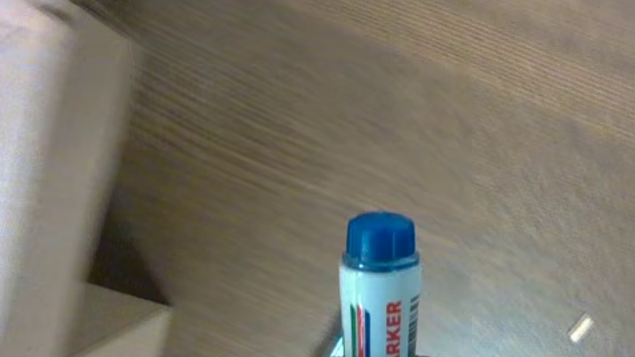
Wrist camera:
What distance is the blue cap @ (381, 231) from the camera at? The depth is 3.0 in.
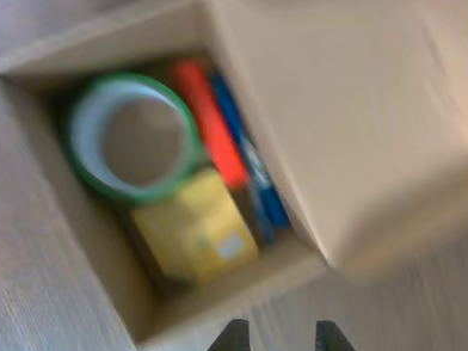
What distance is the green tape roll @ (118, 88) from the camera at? The depth is 11.1 in.
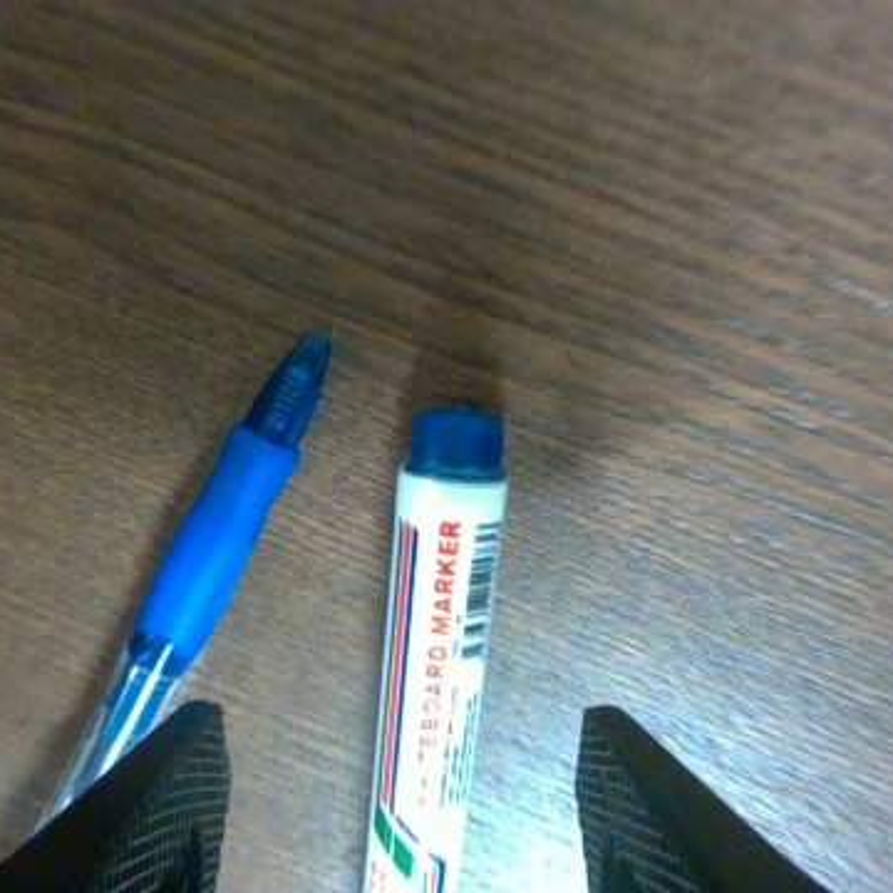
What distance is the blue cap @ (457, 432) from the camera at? The depth is 4.4 in.
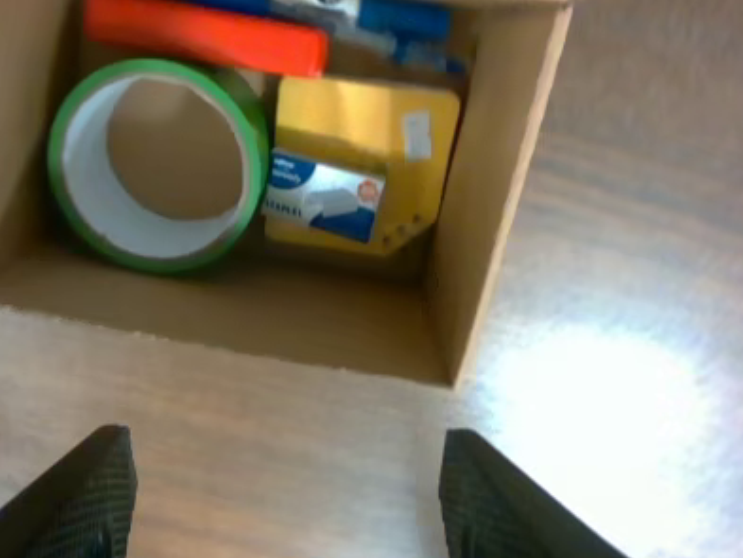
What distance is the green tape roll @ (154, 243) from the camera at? The depth is 11.0 in.
